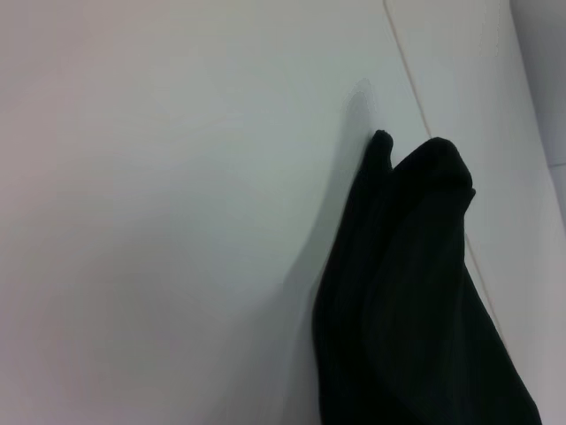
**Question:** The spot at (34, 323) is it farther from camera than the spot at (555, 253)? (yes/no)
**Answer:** no

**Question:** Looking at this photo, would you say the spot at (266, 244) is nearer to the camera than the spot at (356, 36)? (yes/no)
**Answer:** yes

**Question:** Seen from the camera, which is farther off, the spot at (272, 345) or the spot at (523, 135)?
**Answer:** the spot at (523, 135)

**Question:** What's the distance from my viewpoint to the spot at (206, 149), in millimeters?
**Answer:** 166 millimeters

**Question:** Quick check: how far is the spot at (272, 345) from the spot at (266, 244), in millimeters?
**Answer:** 34 millimeters

